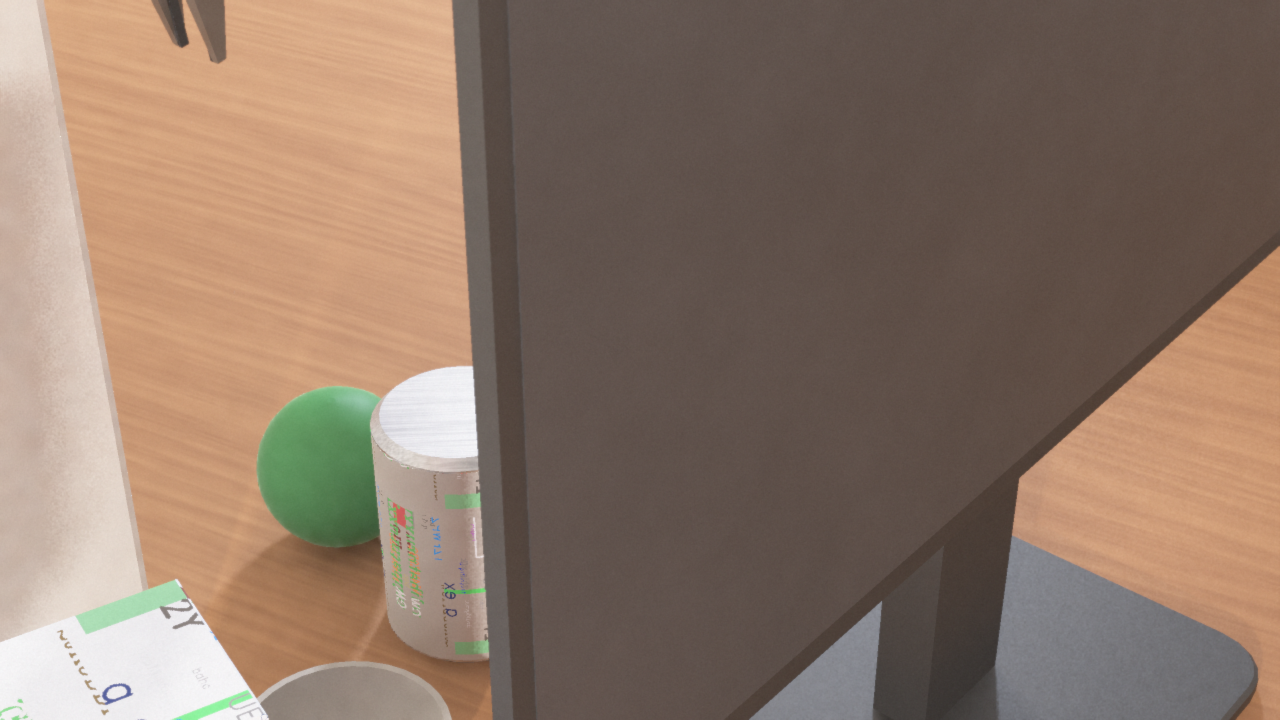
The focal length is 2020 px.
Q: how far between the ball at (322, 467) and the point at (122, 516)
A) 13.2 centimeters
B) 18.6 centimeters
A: A) 13.2 centimeters
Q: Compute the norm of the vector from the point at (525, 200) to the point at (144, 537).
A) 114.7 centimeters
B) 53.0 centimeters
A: B) 53.0 centimeters
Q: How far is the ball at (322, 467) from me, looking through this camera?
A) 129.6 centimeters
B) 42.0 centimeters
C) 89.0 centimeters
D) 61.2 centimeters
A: C) 89.0 centimeters
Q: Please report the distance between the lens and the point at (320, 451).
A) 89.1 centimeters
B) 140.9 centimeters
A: A) 89.1 centimeters
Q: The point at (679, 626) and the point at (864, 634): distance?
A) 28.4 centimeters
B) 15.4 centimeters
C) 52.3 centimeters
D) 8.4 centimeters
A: A) 28.4 centimeters
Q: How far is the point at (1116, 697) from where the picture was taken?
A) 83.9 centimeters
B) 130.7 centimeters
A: A) 83.9 centimeters
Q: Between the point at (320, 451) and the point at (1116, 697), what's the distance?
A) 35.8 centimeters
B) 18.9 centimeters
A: A) 35.8 centimeters
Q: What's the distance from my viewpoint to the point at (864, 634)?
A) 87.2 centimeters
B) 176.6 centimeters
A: A) 87.2 centimeters
